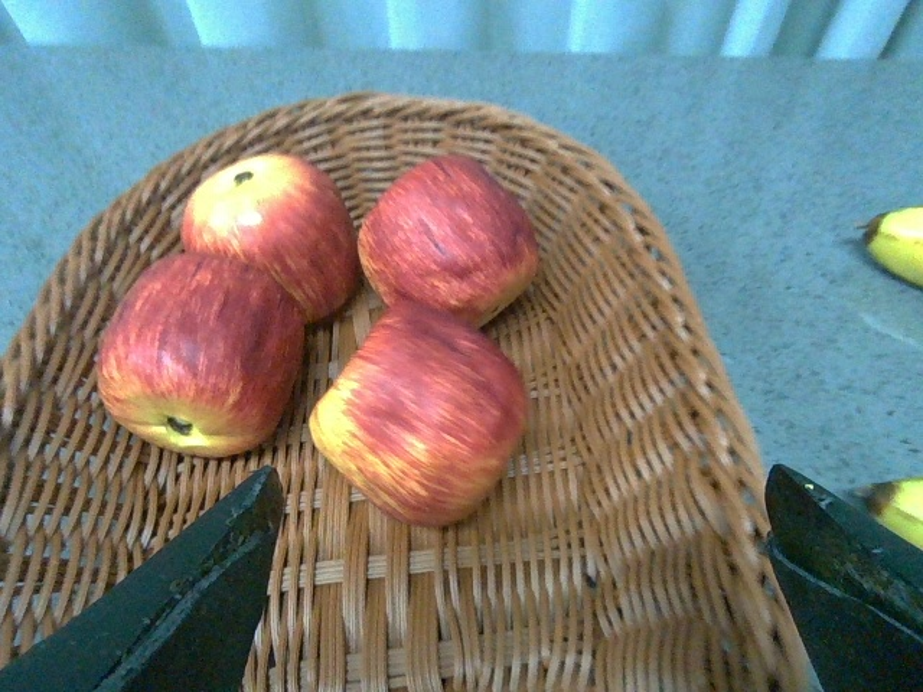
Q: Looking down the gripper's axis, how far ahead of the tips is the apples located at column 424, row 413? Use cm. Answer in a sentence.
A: Projected onto the approach axis, the distance from the fingertips to the apples located at column 424, row 413 comes to 6.3 cm.
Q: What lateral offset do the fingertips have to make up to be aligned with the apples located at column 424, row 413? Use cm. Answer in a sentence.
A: Seen from the wrist camera, the apples located at column 424, row 413 is offset from the fingertips by 2.0 cm to the left.
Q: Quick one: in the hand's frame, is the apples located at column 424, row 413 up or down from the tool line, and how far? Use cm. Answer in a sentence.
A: The up/down move of the end effector in its own frame that lines it up with the apples located at column 424, row 413 is 3.2 cm down.
